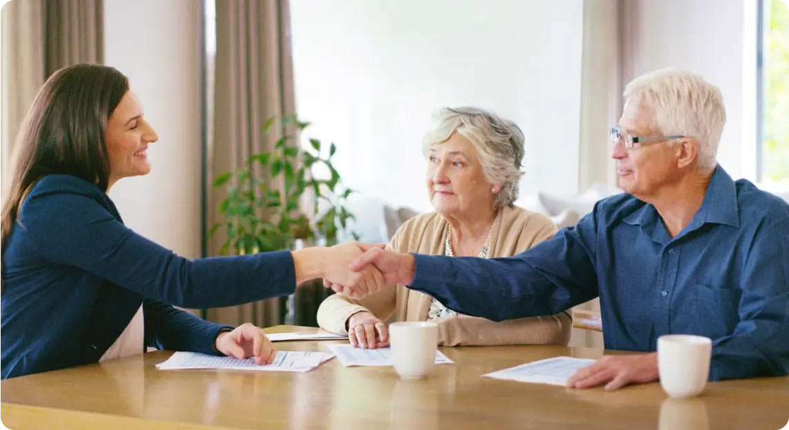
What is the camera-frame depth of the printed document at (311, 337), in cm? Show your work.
Edges: (267, 338), (345, 336)
Real span across the view: about 17.8 cm
Apparent span = sqrt((345 - 267)^2 + (338 - 336)^2) = 78 px
Focal length: about 830 px
Distance from the camera = focal length * real span / apparent span = 830 * 17.8 / 78 = 189.4 cm
